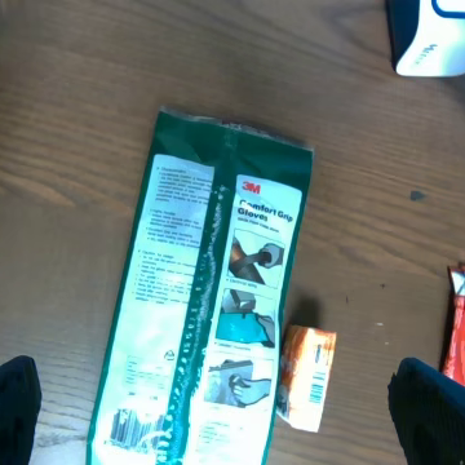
<question>The green glove package near 185,406 is the target. Which way does the small orange box near 308,353 have to move in the image to reach it, right or left?</question>
<answer>Left</answer>
<question>Would the robot find the small orange box near 308,353 too wide for its fingers, which open to 7.5 centimeters? Answer yes or no.</question>
<answer>No</answer>
